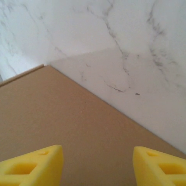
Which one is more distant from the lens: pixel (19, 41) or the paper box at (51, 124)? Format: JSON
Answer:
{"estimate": "pixel (19, 41)"}
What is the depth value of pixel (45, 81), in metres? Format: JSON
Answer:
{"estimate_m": 0.194}
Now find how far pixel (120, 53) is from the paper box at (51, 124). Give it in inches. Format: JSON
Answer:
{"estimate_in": 3.5}
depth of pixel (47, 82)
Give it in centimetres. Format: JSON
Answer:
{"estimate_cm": 19.1}
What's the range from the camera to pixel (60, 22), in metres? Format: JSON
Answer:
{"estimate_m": 0.159}
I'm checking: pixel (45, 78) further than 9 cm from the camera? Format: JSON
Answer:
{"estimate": true}
